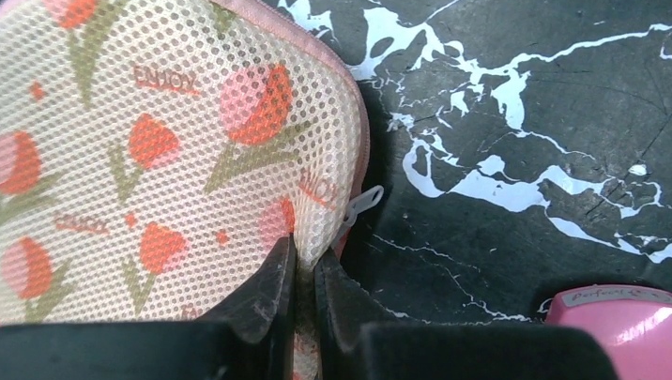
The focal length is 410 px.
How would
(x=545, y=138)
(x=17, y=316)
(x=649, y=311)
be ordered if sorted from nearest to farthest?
(x=649, y=311) → (x=545, y=138) → (x=17, y=316)

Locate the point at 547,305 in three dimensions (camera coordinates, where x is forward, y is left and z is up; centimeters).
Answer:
(14.7, -7.5, -4.1)

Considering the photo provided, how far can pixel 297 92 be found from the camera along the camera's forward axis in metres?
0.12

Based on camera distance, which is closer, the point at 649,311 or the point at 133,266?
the point at 649,311

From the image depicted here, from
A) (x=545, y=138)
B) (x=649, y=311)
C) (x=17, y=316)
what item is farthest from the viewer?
(x=17, y=316)

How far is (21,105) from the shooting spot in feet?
0.45

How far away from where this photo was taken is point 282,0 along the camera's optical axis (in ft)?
0.54

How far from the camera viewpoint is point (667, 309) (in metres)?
0.12

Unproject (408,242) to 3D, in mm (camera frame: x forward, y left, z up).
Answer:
(159, -28, -21)

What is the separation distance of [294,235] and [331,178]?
29 mm

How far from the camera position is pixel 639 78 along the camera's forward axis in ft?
0.43

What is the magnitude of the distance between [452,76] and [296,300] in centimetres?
9.5

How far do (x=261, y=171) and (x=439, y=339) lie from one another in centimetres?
10.9

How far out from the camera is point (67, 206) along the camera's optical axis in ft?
0.49

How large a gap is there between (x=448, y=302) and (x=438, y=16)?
0.10 meters

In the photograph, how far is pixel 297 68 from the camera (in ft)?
0.40

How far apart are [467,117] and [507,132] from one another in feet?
0.05

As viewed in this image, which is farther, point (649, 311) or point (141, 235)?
point (141, 235)

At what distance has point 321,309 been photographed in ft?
0.30

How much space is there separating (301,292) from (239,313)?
46 millimetres

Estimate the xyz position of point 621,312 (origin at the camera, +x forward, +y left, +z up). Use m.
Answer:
(0.123, -0.084, -0.037)

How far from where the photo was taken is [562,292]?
0.461 feet

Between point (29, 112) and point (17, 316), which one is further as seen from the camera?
point (17, 316)
